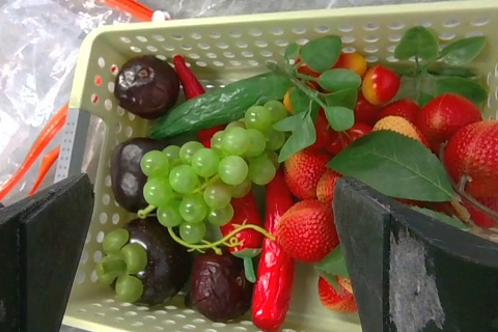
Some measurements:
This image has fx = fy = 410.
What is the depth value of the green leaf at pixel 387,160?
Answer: Roughly 8.3 in from the viewpoint.
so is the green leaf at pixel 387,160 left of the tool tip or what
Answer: Nope
